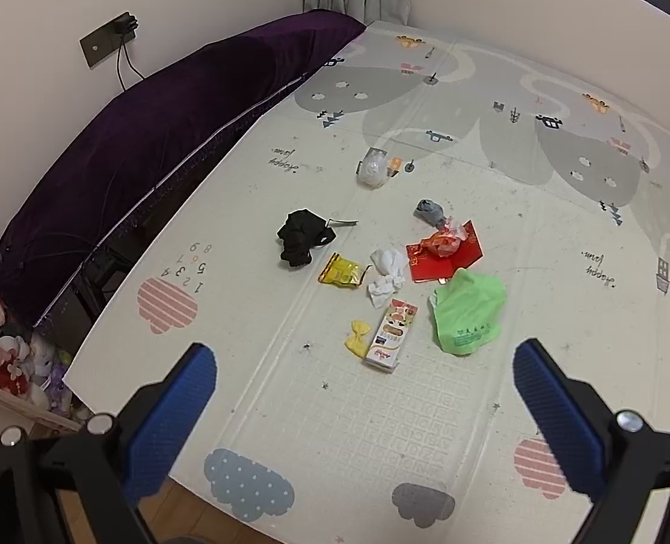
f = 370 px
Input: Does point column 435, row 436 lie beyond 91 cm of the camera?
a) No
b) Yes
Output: a
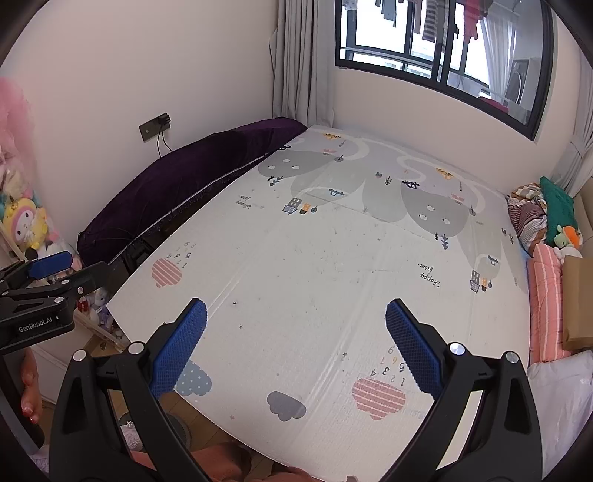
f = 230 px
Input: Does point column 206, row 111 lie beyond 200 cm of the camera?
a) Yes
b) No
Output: b
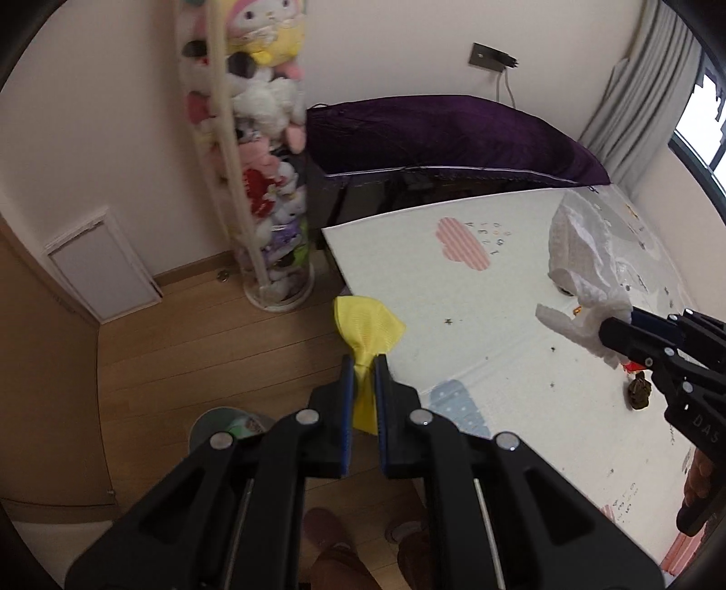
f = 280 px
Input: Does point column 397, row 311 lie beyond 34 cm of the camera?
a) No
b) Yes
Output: b
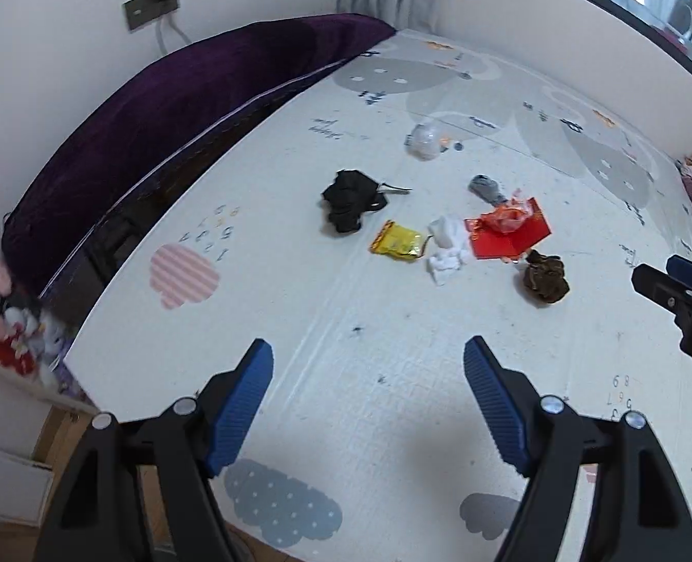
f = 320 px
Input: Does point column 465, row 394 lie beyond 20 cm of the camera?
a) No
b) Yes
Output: b
